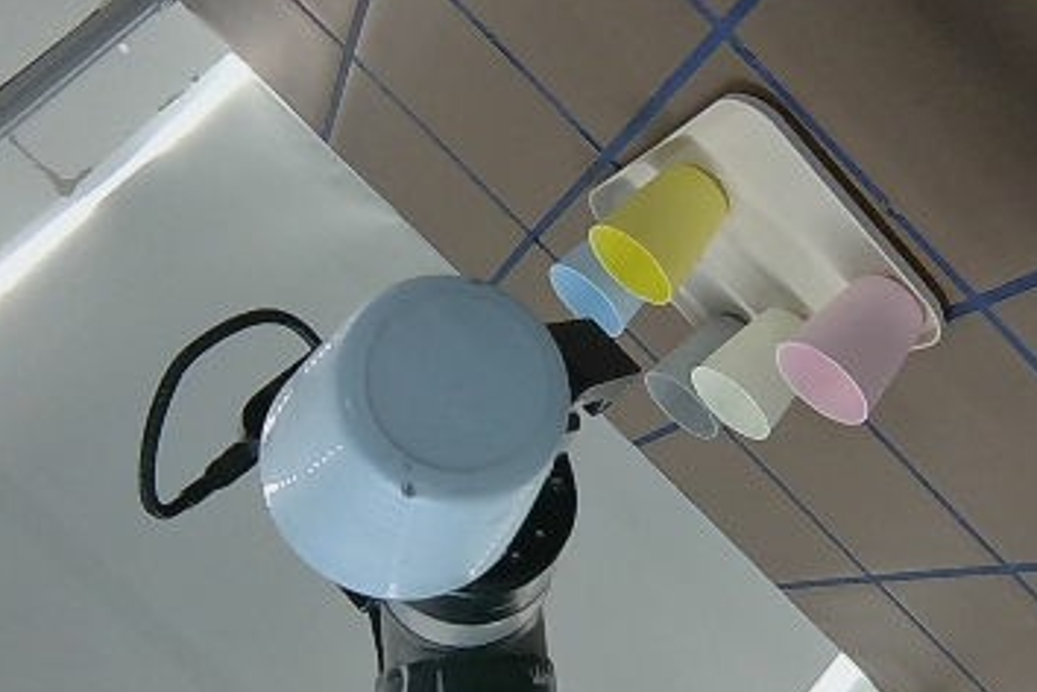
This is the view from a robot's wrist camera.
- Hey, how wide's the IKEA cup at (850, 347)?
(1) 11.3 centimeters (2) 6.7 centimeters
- (2) 6.7 centimeters
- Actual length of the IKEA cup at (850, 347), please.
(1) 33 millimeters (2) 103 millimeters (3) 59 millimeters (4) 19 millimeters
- (2) 103 millimeters
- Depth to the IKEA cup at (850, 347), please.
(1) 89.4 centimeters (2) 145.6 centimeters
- (1) 89.4 centimeters
